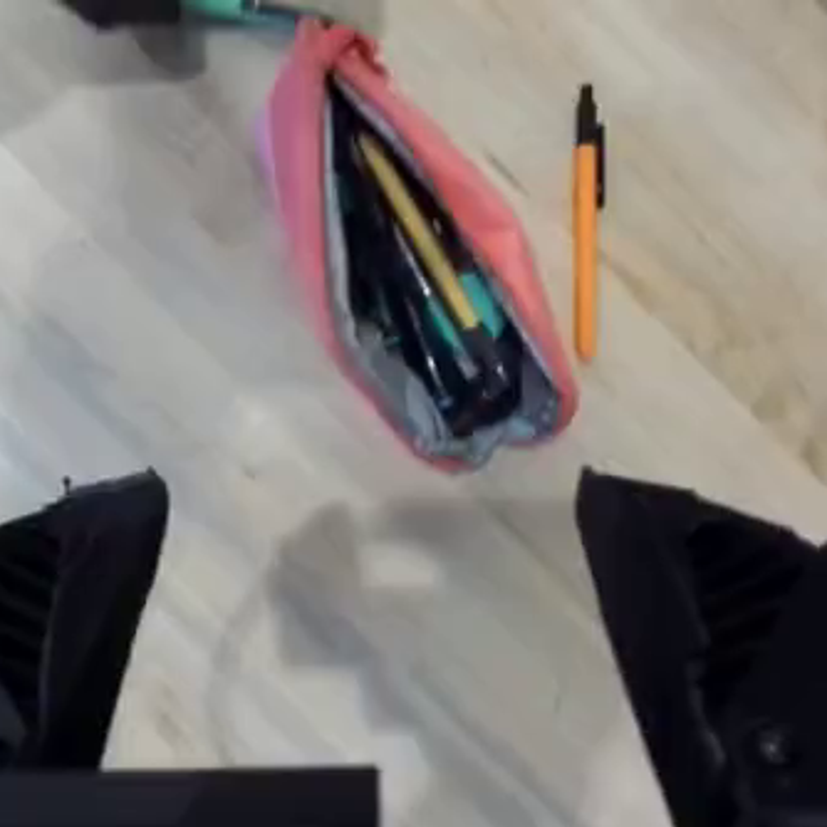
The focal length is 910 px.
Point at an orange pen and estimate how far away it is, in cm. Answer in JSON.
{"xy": [585, 211], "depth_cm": 47.2}
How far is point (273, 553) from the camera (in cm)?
47.9
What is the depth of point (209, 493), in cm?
48.1
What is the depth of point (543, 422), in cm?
42.7
